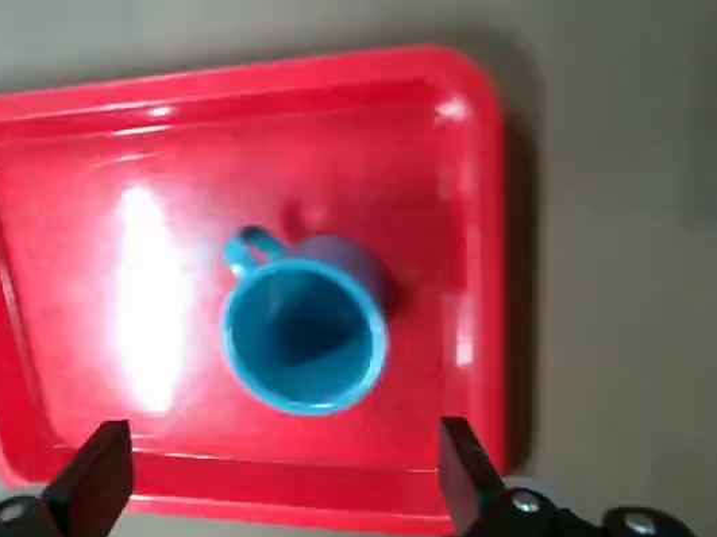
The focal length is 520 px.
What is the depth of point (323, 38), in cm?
26.8
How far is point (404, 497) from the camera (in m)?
0.31
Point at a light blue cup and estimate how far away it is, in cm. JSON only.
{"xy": [304, 336], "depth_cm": 29.7}
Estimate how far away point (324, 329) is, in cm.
30.0
